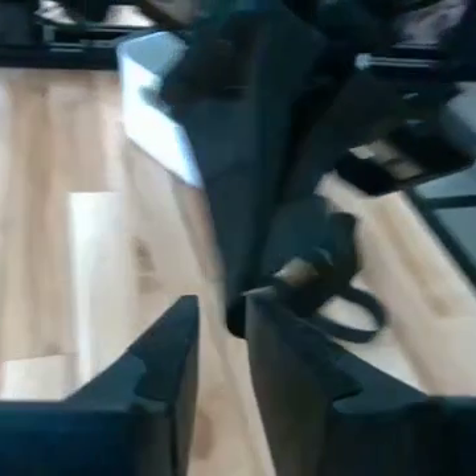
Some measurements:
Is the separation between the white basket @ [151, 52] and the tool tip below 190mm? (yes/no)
No.
